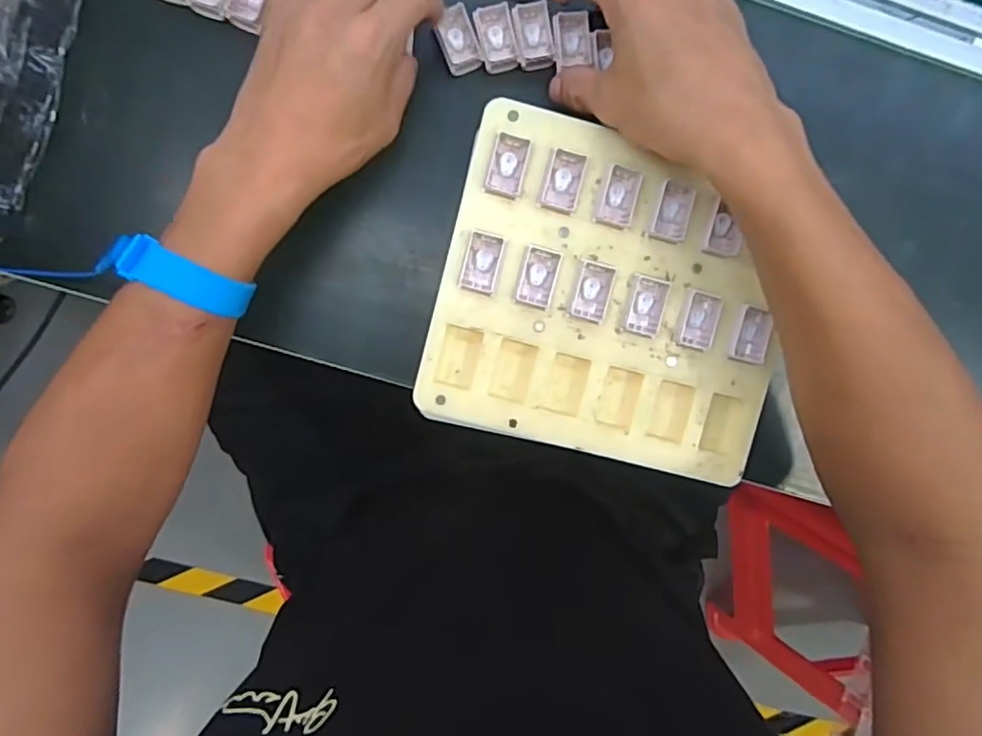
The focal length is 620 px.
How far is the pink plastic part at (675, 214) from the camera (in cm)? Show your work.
Endpoints: (683, 180), (665, 240)
Physical size ≈ 3.6 cm
Apparent size = √((683 − 665)² + (240 − 180)²) = 63 px
Depth = focal length × physical size ÷ apparent size = 620 × 3.6 ÷ 63 = 35.4 cm
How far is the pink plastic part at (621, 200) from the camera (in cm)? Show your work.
Endpoints: (626, 167), (610, 225)
Physical size ≈ 3.4 cm
Apparent size = √((626 − 610)² + (225 − 167)²) = 60 px
Depth = focal length × physical size ÷ apparent size = 620 × 3.4 ÷ 60 = 35.1 cm
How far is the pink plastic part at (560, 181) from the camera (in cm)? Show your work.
Endpoints: (571, 151), (555, 210)
Physical size ≈ 3.4 cm
Apparent size = √((571 − 555)² + (210 − 151)²) = 61 px
Depth = focal length × physical size ÷ apparent size = 620 × 3.4 ÷ 61 = 34.6 cm
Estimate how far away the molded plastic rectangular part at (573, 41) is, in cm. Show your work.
Endpoints: (570, 11), (575, 66)
Physical size ≈ 3.4 cm
Apparent size = √((575 − 570)² + (66 − 11)²) = 55 px
Depth = focal length × physical size ÷ apparent size = 620 × 3.4 ÷ 55 = 38.3 cm
